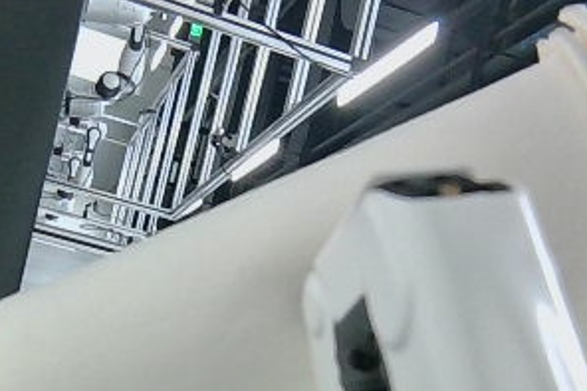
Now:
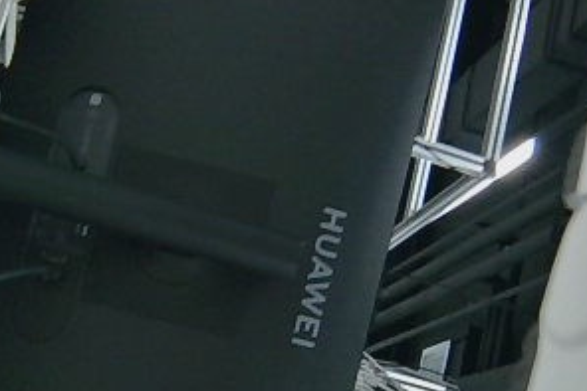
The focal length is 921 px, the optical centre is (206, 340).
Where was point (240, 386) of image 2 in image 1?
out of view
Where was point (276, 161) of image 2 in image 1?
out of view
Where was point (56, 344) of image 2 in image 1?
out of view
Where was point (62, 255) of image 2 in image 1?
out of view
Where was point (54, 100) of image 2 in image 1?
out of view
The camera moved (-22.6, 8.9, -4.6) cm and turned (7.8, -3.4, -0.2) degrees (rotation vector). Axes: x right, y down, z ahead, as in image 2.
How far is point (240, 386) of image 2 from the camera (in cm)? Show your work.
In image 1: out of view, so can't triangulate
Depth by eye ≈ 68.5 cm
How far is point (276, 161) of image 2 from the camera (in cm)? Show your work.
In image 1: out of view, so can't triangulate
Depth by eye ≈ 69.5 cm
